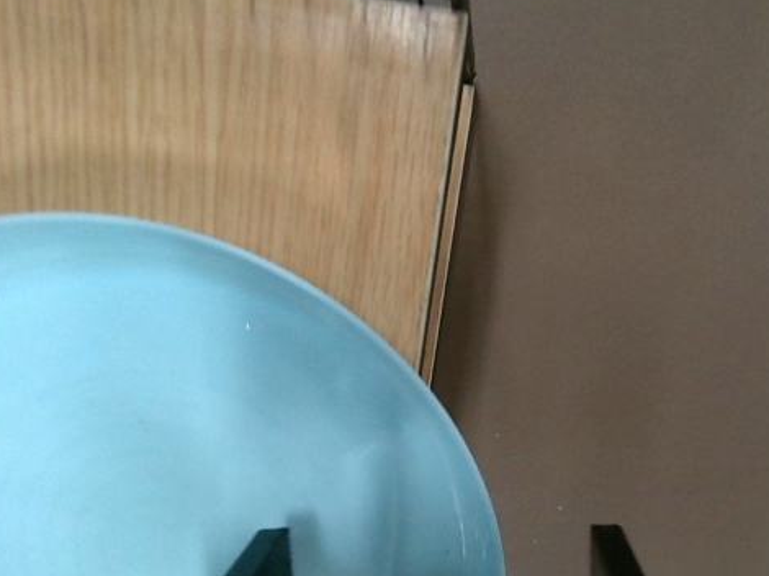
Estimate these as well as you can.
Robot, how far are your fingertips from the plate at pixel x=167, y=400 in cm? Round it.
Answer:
8 cm
